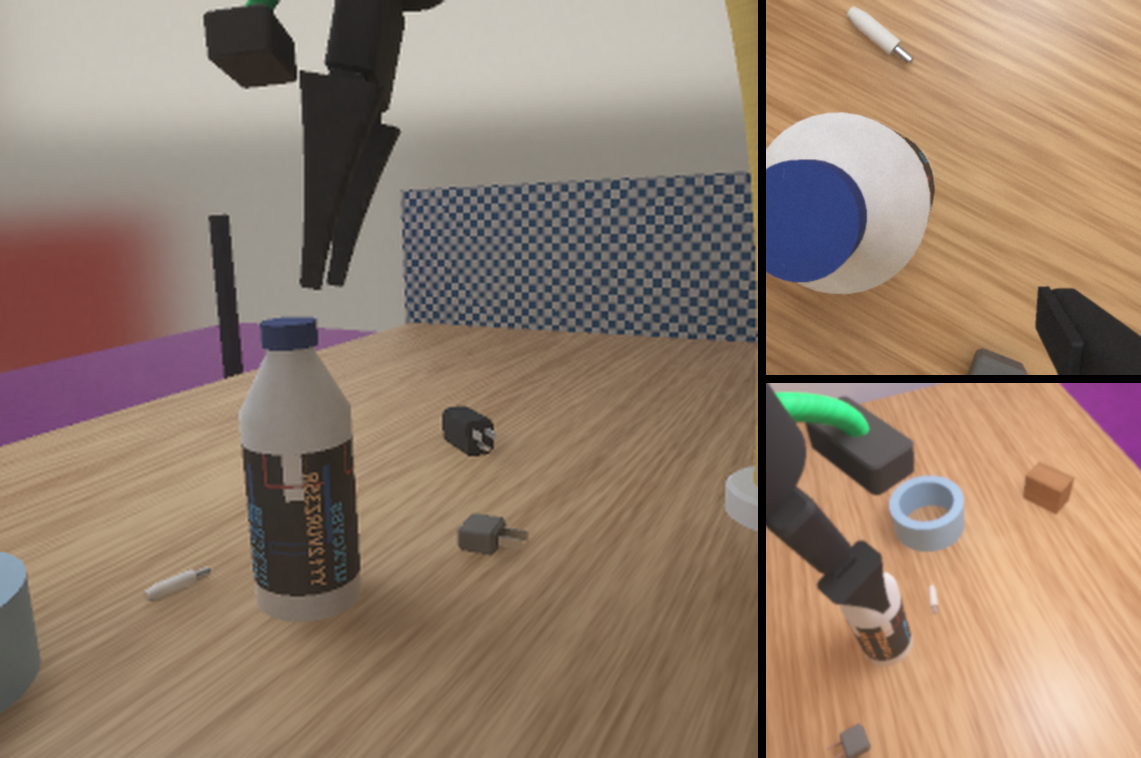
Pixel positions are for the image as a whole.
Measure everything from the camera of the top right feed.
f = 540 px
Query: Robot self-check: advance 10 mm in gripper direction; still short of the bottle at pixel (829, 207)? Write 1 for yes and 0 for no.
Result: 1
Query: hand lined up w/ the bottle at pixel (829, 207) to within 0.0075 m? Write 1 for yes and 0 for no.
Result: 0
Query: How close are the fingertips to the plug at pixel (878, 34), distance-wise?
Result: 19.0 cm
